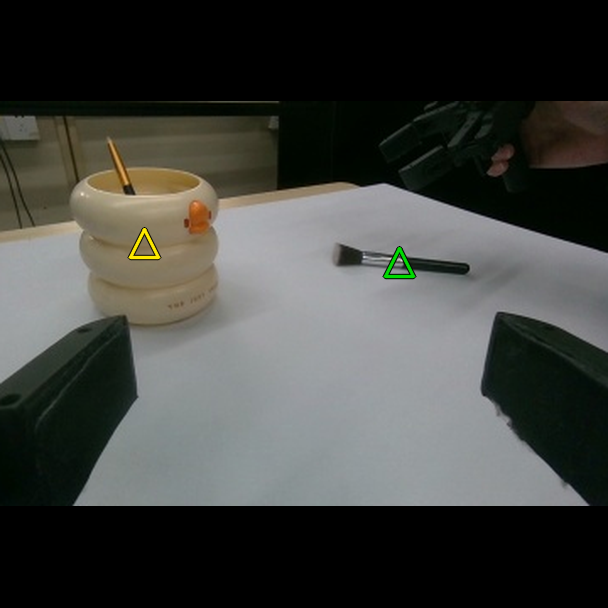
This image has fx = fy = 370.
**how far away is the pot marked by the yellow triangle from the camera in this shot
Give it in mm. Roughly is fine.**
Approx. 241mm.

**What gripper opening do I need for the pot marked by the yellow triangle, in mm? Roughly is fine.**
Approx. 96mm.

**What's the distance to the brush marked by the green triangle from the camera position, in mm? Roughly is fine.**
Approx. 395mm.

